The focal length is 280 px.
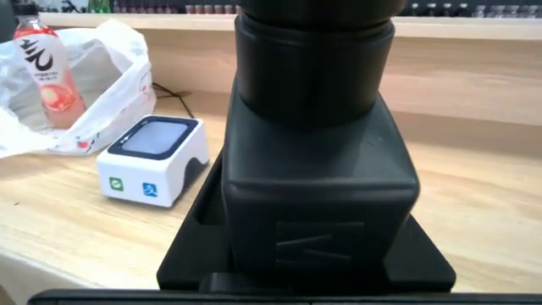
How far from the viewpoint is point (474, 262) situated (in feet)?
0.850

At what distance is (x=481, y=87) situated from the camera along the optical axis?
478 millimetres

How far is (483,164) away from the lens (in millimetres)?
386

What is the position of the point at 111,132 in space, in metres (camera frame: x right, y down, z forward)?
(-0.255, -0.036, 0.447)

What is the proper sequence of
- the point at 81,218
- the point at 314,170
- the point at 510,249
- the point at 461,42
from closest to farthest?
the point at 314,170, the point at 510,249, the point at 81,218, the point at 461,42

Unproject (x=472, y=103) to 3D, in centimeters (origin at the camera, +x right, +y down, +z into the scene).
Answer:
(36.8, -9.3, 49.6)

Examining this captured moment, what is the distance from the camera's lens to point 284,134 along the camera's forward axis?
61 mm

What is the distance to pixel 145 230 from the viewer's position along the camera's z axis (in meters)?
0.305

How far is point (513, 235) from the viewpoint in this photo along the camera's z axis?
11.13 inches

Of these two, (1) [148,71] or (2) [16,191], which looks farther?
(1) [148,71]

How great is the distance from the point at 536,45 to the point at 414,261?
0.553 meters

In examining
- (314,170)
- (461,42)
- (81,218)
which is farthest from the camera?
(461,42)

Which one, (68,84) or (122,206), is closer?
(122,206)

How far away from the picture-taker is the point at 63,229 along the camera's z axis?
0.310 meters

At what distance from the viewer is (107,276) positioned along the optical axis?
25.9 centimetres

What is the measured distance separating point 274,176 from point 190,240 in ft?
0.118

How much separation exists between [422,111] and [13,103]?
2.503 feet

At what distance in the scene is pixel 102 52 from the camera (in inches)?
21.85

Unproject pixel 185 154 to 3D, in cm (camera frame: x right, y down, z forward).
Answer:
(-10.1, 0.0, 33.6)

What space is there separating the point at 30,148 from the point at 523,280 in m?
0.601

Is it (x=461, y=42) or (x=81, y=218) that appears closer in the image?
(x=81, y=218)

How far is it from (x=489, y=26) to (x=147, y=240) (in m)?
0.520

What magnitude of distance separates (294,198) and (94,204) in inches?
14.45
